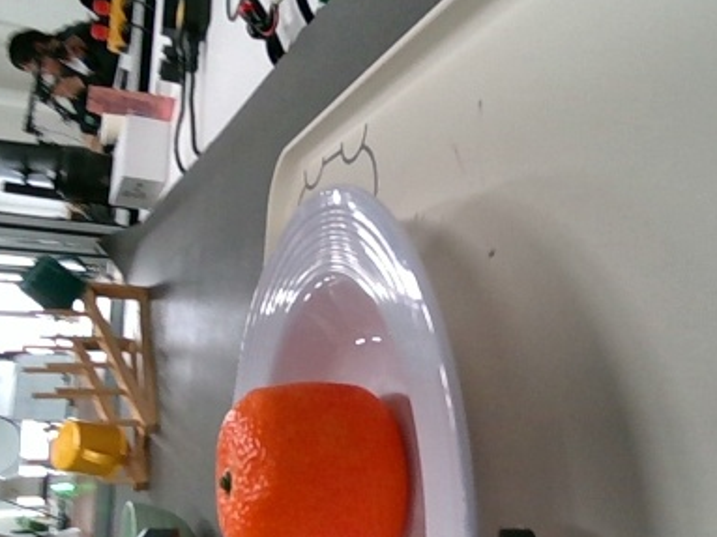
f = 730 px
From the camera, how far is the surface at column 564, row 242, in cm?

18.4cm

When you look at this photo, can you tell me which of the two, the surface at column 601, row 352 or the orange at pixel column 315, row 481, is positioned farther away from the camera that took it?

the orange at pixel column 315, row 481

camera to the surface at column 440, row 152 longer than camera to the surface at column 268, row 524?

yes

